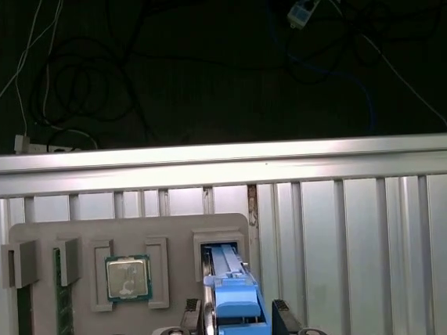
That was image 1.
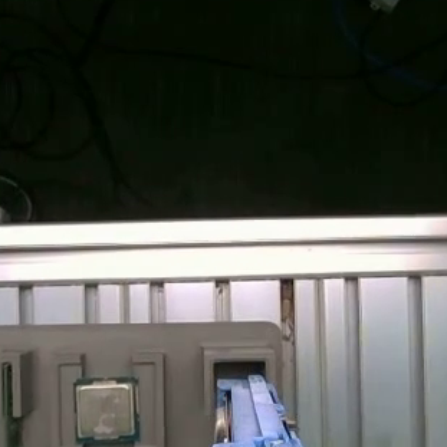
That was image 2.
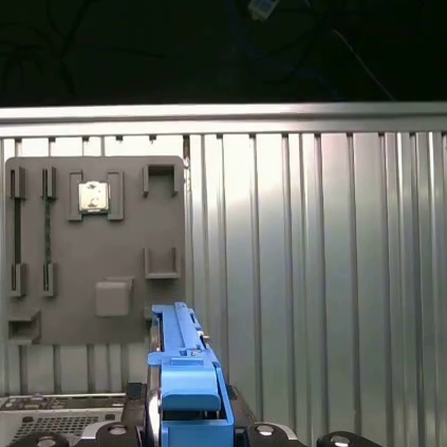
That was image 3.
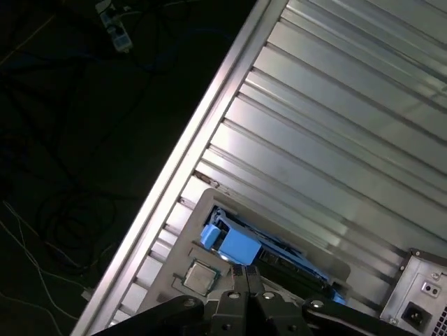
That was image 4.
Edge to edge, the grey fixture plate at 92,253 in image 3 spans 20 centimeters.
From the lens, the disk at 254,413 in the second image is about 19 centimeters away.
